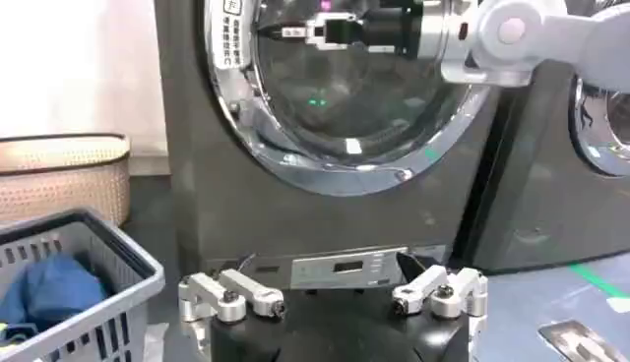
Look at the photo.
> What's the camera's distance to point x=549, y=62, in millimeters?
703 millimeters
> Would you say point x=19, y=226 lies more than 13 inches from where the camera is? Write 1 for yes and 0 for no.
1
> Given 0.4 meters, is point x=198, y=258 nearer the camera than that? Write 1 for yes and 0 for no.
0
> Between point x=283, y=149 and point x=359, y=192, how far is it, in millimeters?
190 millimeters
